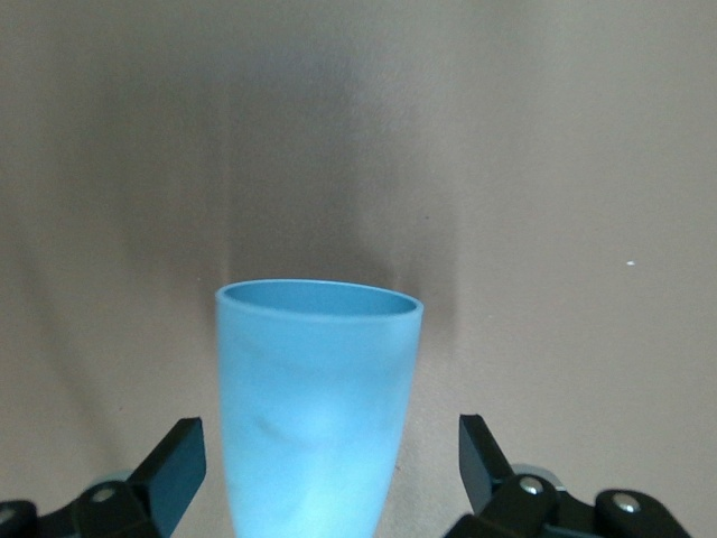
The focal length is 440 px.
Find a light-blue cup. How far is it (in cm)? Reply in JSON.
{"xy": [317, 353], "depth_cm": 14.6}
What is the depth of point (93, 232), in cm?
20.7
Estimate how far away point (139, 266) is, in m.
0.209
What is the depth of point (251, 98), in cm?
20.9
